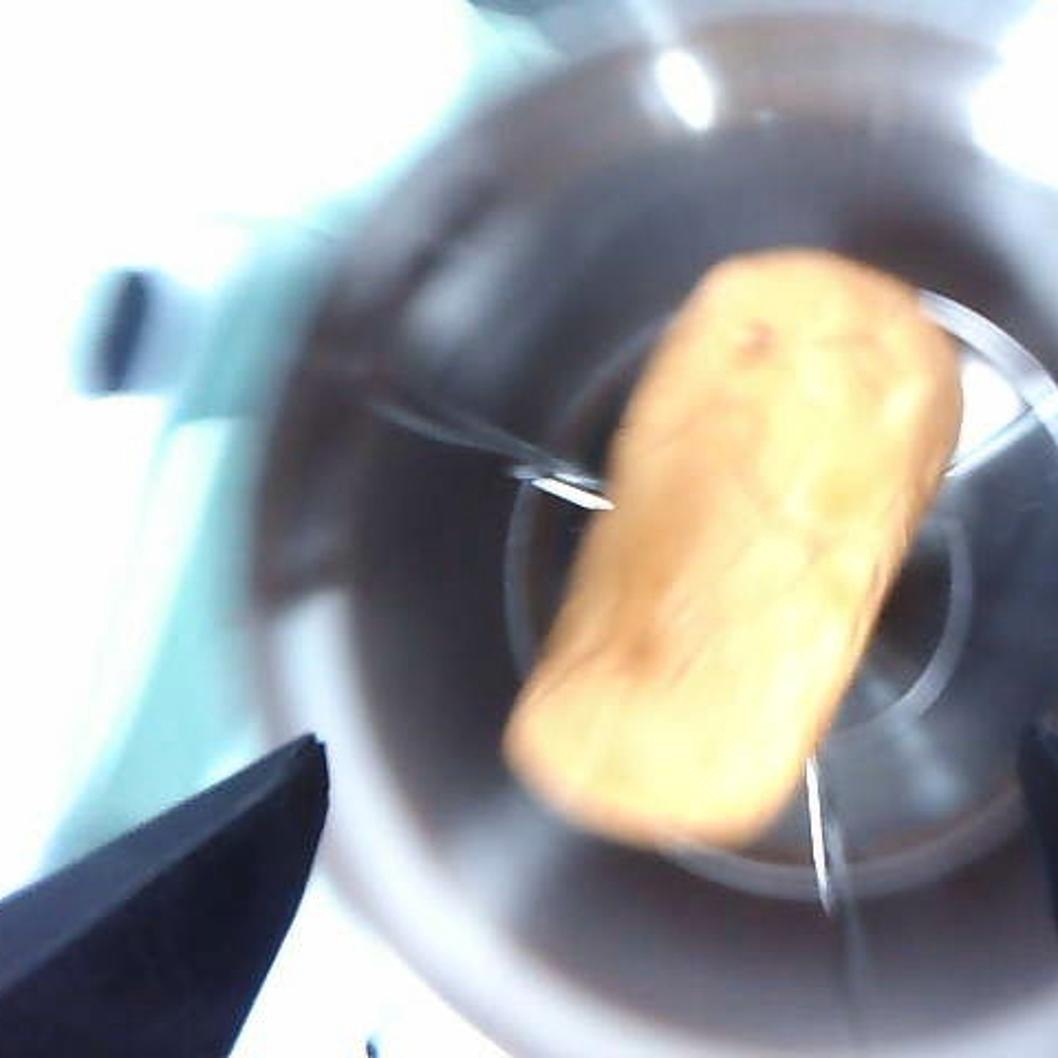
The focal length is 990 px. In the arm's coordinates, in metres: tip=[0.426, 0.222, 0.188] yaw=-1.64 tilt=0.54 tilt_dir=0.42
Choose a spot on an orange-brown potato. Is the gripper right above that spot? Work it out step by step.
Orange-brown potato: at (732, 638)
Going straight down, the gripper lands at: (698, 754)
Gap right in the image: about 0.004 m
Gap up in the image: about 0.015 m
Image right, in the arm's axes = (cos(yaw), sin(yaw)) = (cos(-1.64), sin(-1.64)) = (-0.069, -0.998)
Image up, in the arm's axes = (-sin(yaw), cos(yaw)) = (0.998, -0.069)
Move = gap right * image right + gap up * image up = 0.004 * (-0.069, -0.998) + 0.015 * (0.998, -0.069) = (0.015, -0.005) m
Goal = tip + move = (0.426, 0.222) + (0.015, -0.005) = (0.441, 0.217) m
Length of the move = sqrt(0.015^2 + (-0.005)^2) = 0.016 m
Lined up (within 0.02 m)? 0.016 < 0.02, so yes
